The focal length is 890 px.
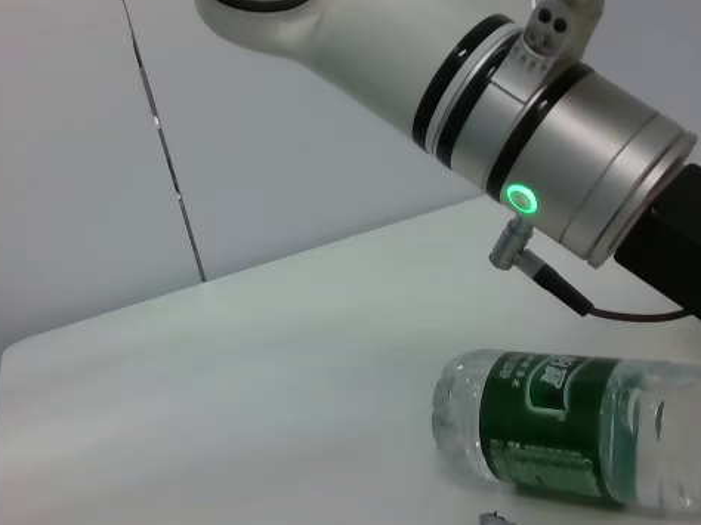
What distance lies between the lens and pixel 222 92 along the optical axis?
2.796 feet

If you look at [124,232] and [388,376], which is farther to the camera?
[124,232]

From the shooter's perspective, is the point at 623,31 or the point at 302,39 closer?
the point at 302,39

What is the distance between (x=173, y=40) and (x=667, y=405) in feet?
2.003

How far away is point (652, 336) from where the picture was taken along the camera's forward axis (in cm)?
54.1

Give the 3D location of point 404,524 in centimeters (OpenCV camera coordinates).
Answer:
(2.4, 11.9, 40.9)

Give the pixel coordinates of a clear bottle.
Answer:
(592, 431)

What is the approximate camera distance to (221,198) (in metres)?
0.876

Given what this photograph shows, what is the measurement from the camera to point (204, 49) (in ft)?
2.749

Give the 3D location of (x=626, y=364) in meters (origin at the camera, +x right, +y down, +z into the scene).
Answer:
(0.115, 0.043, 0.381)

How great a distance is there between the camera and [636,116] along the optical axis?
339 millimetres

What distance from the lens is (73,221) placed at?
838mm

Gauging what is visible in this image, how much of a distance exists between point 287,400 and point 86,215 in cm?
37.0

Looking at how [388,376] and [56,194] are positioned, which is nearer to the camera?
[388,376]

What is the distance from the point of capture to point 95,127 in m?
0.825

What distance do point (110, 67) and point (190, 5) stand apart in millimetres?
93

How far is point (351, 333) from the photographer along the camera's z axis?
65.4 cm

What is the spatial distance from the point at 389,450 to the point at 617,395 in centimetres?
14.9
